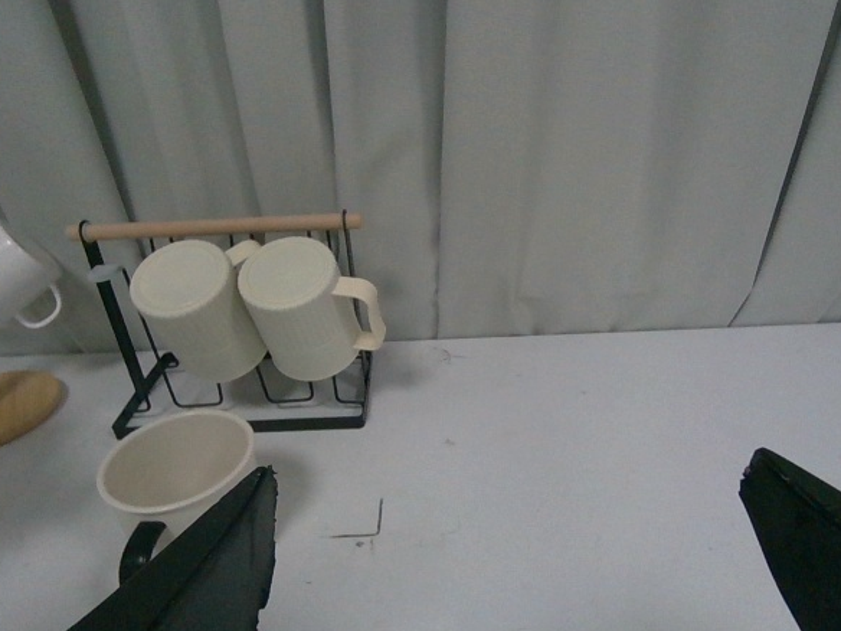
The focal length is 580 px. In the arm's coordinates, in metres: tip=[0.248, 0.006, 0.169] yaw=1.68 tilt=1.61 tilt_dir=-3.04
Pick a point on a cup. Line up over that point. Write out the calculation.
Cup: at (174, 461)
Where the gripper would land: below the picture
Error right in the picture ≈ -0.202 m
Error up in the picture ≈ 0.240 m
Picture right, in the arm's axes = (cos(yaw), sin(yaw)) = (cos(1.68), sin(1.68)) = (-0.109, 0.994)
Picture up, in the arm's axes = (-sin(yaw), cos(yaw)) = (-0.994, -0.109)
Move = error right · picture right + error up · picture up = -0.202 · (-0.109, 0.994) + 0.240 · (-0.994, -0.109) = (-0.217, -0.227) m
New position = tip + move = (0.248, 0.006) + (-0.217, -0.227) = (0.031, -0.221) m
Distance to move = √((-0.217)² + (-0.227)²) = 0.314 m
Lined up before the move (within 0.02 m)? 0.314 ≥ 0.02, so no
